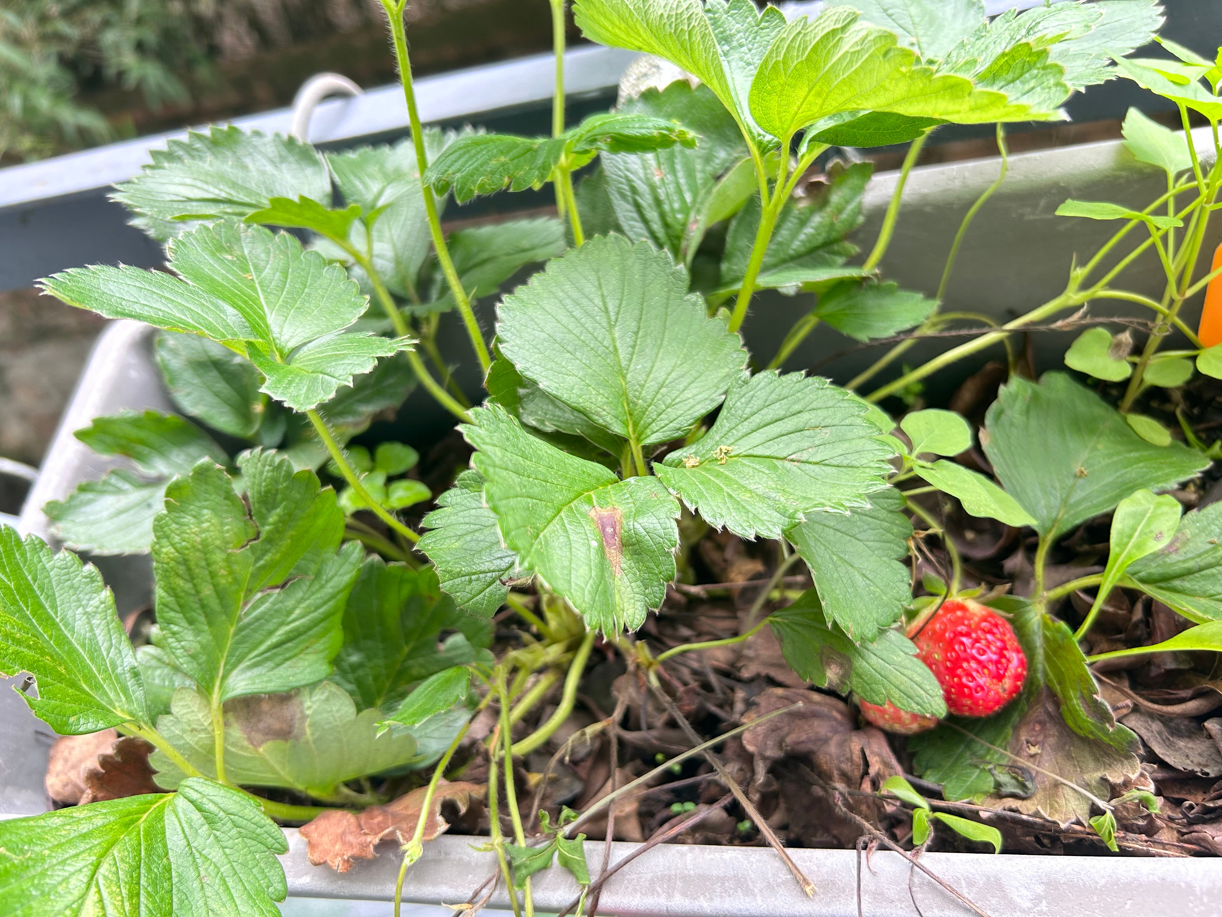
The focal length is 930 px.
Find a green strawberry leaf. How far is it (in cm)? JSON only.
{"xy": [247, 306], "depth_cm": 22.7}
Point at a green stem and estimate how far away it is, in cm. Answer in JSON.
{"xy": [978, 344], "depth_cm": 29.2}
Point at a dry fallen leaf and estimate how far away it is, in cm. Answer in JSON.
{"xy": [379, 824], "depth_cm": 23.4}
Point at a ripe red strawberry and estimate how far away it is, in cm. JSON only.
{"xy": [972, 657], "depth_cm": 24.0}
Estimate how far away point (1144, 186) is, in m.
0.290
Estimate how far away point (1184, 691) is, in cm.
25.1
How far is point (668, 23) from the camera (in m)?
0.206
